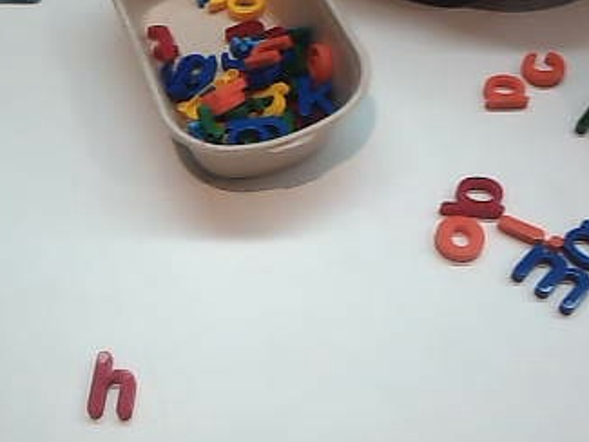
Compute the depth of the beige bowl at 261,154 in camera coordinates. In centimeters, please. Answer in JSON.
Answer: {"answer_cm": 41.3}
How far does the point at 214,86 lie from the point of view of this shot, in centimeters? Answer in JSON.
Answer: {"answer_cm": 46.1}
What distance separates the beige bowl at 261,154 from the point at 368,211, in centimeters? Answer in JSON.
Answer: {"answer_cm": 6.7}
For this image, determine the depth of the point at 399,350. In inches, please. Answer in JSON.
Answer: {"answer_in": 15.6}
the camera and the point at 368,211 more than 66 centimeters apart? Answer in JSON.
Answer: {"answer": false}
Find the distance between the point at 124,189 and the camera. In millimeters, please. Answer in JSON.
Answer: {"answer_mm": 445}
